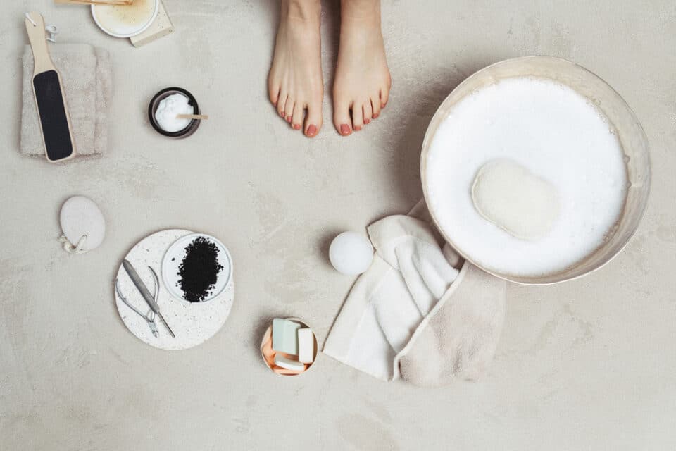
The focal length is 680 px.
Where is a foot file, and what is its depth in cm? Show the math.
Location: (49, 95)
Endpoints: (32, 12), (60, 160)
Span in the image = √((60 − 32)² + (160 − 12)²) = 151 px
Actual span ≈ 23.1 cm
Distance = focal length × actual span ÷ span in the image = 680 × 23.1 ÷ 151 = 104.0 cm
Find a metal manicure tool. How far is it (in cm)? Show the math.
Location: (146, 292)
Endpoints: (126, 259), (175, 337)
Span in the image = √((175 − 126)² + (337 − 259)²) = 92 px
Actual span ≈ 14.2 cm
Distance = focal length × actual span ÷ span in the image = 680 × 14.2 ÷ 92 = 105.0 cm
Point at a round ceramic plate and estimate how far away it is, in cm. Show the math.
Location: (170, 308)
Endpoints: (128, 253), (203, 342)
Span in the image = √((203 − 128)² + (342 − 253)²) = 116 px
Actual span ≈ 18.0 cm
Distance = focal length × actual span ÷ span in the image = 680 × 18.0 ÷ 116 = 105.5 cm
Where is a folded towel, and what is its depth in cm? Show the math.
Location: (417, 309)
Endpoints: (368, 227), (471, 378)
Span in the image = √((471 − 368)² + (378 − 227)²) = 183 px
Actual span ≈ 28.0 cm
Distance = focal length × actual span ÷ span in the image = 680 × 28.0 ÷ 183 = 104.0 cm
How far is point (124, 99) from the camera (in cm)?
110.2
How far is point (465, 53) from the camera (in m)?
1.114
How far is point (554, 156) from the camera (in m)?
0.985
